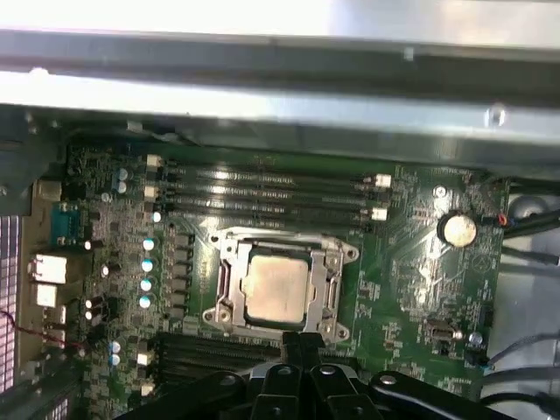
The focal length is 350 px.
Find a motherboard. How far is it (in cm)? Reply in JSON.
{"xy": [222, 249], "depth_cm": 24.0}
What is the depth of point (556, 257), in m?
0.236
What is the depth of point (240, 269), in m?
0.238
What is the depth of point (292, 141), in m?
0.198
